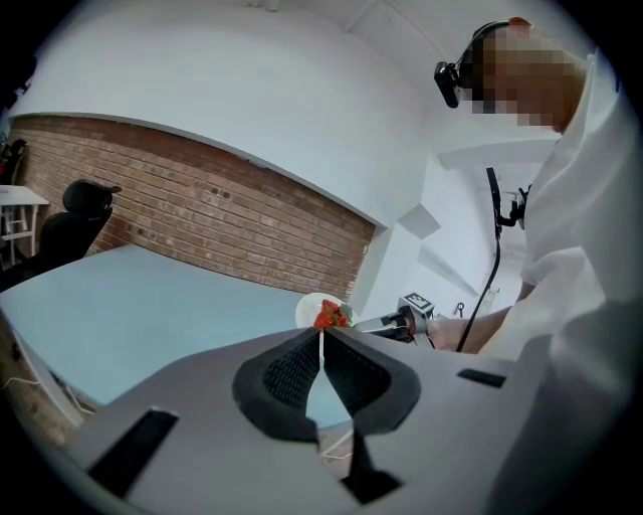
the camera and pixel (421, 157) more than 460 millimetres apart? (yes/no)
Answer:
Yes.
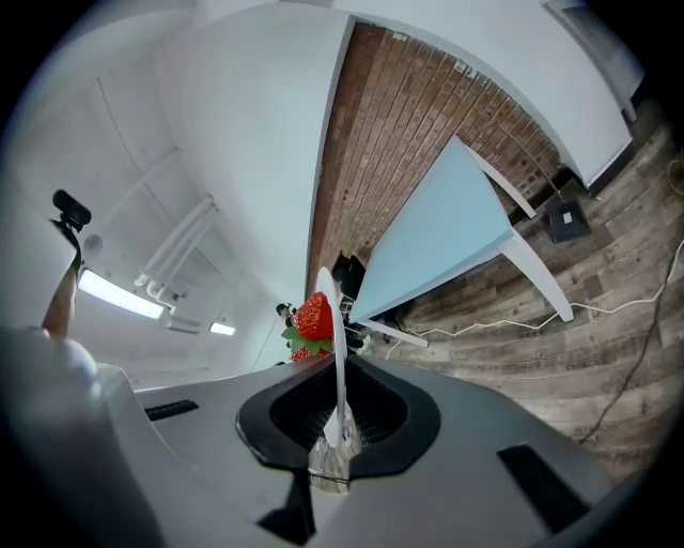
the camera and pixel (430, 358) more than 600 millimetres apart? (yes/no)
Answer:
Yes.
